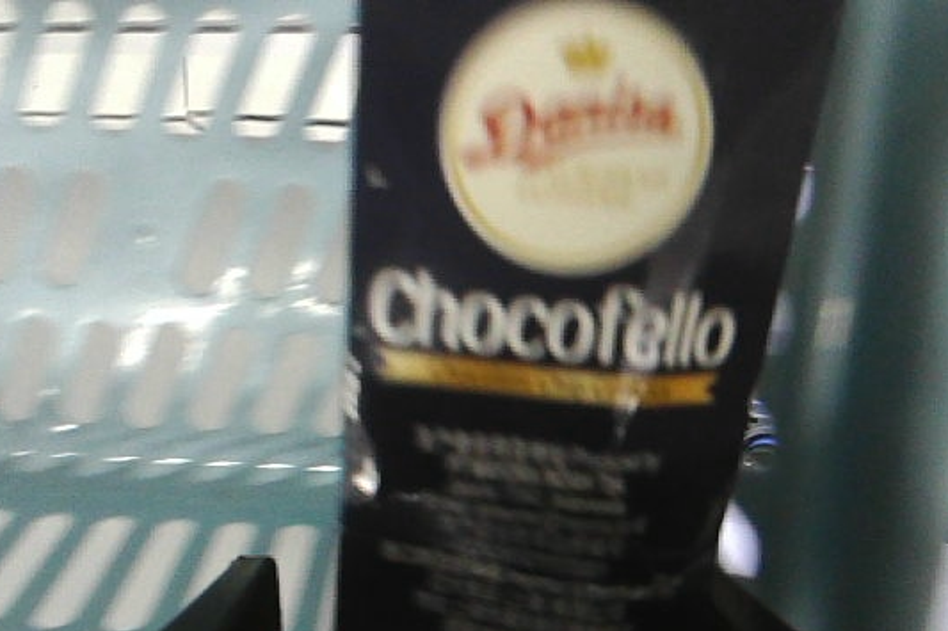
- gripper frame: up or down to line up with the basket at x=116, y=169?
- up
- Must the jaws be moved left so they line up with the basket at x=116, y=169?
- yes
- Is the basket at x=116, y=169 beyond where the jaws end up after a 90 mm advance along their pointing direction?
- yes
